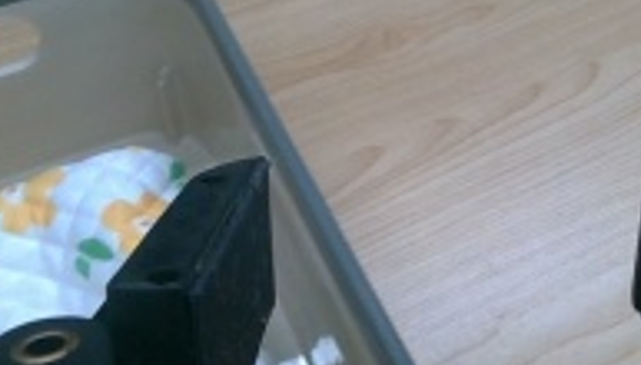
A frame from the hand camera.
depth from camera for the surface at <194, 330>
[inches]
approximately 3 inches

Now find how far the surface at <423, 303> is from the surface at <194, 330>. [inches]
approximately 8 inches

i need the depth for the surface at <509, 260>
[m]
approximately 0.27 metres

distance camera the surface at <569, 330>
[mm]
approximately 255 millimetres

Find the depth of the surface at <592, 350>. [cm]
approximately 25 centimetres

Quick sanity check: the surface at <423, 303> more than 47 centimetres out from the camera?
nope

